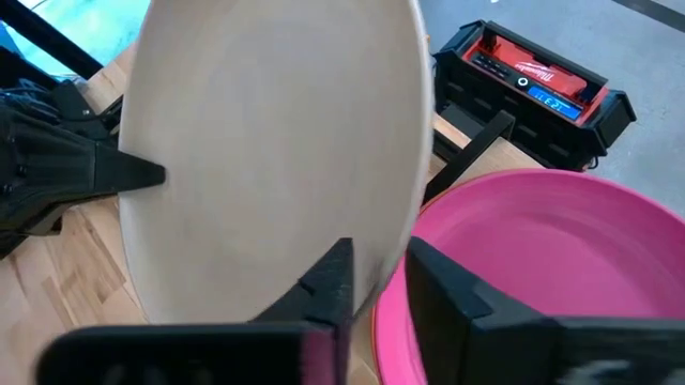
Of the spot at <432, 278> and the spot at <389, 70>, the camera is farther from the spot at <389, 70>.
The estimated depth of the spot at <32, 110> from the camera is 16.8 in.
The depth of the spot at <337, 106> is 5.6 in.
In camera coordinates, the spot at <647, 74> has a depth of 51.9 in.
